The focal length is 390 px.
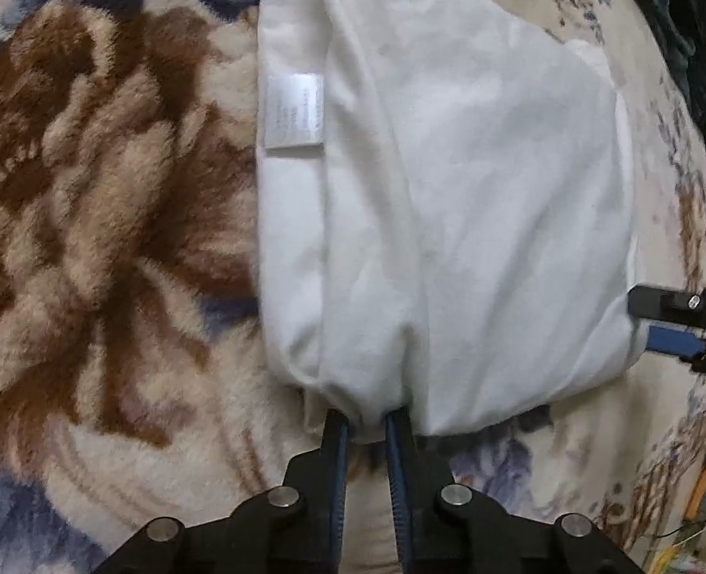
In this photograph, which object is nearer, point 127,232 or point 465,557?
point 465,557

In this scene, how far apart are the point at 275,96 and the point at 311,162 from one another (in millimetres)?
25

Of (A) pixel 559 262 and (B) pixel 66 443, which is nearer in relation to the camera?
(B) pixel 66 443

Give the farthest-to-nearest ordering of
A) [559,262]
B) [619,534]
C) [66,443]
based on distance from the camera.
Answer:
[619,534], [559,262], [66,443]

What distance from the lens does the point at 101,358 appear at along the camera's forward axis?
0.091 meters

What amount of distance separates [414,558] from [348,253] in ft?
0.233

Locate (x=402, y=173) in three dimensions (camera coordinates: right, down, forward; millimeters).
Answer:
(13, -29, 97)

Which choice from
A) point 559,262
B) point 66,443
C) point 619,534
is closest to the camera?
point 66,443

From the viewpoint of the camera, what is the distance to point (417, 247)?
96 millimetres

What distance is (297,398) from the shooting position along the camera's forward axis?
0.120 metres

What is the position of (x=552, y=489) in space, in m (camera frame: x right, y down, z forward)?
(0.120, 0.120, 0.190)

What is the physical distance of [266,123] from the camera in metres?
0.107

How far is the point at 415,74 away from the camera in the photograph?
10.9cm

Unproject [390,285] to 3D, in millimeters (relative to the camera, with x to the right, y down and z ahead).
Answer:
(9, 0, 96)

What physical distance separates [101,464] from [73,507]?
0.019m

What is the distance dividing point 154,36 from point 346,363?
12.0 centimetres

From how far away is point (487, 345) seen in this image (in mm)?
115

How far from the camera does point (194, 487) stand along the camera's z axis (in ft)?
0.331

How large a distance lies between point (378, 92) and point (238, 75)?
0.049 meters

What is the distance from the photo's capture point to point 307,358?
0.325 ft

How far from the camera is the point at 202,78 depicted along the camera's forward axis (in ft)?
0.347

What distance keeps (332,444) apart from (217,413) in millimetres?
37

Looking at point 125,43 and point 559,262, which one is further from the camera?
point 559,262
